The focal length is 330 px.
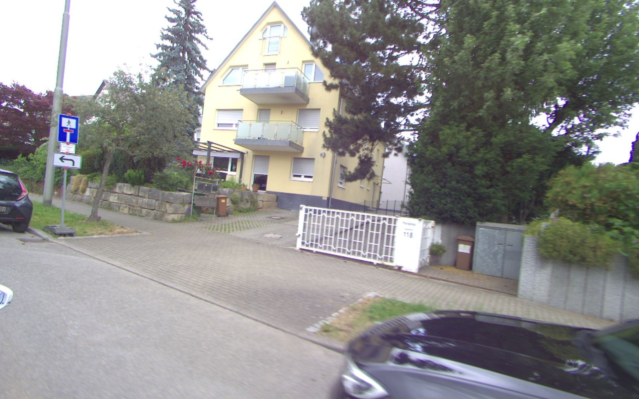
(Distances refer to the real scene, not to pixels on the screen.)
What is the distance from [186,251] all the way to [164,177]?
6700 mm

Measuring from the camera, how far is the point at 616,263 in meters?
5.88

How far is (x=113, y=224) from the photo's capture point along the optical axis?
1017cm

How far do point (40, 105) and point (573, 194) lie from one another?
28.8 m

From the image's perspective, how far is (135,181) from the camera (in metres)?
13.9

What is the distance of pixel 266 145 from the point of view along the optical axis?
17838 mm

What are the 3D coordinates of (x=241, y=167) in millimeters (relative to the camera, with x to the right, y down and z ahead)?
(-4972, -2468, 20470)

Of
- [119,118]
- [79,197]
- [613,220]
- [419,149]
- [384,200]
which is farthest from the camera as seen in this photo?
[384,200]

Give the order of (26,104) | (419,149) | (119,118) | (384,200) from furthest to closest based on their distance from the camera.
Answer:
(384,200) → (26,104) → (119,118) → (419,149)

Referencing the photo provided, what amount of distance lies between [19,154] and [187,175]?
1775 centimetres

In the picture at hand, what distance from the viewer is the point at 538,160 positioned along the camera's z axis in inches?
287

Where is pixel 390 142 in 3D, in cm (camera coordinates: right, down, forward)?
(254, -232, 1203)

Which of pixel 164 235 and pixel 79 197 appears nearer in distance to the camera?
pixel 164 235

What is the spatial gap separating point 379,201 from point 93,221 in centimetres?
2344

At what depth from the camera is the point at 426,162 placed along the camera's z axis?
9.38m

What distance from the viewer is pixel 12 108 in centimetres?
2094

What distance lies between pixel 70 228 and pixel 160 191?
4584 mm

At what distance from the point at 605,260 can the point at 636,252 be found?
0.45 meters

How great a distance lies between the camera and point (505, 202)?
822cm

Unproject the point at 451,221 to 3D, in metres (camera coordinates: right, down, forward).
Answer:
(3.62, 0.34, 9.15)

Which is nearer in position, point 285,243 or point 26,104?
point 285,243

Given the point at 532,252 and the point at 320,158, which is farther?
the point at 320,158

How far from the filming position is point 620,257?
19.2 ft
